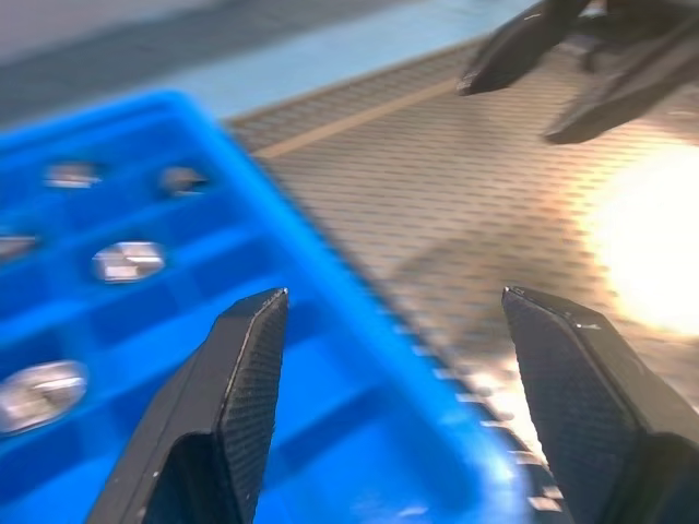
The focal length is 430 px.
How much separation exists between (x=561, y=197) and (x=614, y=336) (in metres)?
0.270

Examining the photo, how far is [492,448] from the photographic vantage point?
0.435ft

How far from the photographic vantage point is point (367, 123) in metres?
0.393

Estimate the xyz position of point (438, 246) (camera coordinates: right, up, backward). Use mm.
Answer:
(57, 14, -284)

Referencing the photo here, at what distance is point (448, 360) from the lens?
222 millimetres

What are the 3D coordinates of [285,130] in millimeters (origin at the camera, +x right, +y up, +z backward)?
(-60, 125, -387)

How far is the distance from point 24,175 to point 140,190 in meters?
0.082

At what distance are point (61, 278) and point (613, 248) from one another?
33.3 cm

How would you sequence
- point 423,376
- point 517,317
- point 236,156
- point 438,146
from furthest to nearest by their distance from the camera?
point 438,146
point 236,156
point 423,376
point 517,317

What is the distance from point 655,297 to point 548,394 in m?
0.215

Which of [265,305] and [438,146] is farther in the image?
[438,146]

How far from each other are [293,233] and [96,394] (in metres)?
0.115

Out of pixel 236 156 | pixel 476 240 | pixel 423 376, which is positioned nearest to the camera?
pixel 423 376

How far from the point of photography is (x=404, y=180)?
334mm

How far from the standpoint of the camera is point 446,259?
275 mm

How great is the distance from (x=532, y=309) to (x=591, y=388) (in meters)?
0.025

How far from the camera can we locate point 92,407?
17.4cm

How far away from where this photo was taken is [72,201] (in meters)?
0.275

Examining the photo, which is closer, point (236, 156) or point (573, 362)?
point (573, 362)

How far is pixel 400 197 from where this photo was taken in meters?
0.320

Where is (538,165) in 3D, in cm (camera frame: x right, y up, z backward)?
(14.9, 8.2, -34.2)

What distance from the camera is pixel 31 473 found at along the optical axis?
167mm

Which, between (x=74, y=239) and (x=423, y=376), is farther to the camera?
(x=74, y=239)
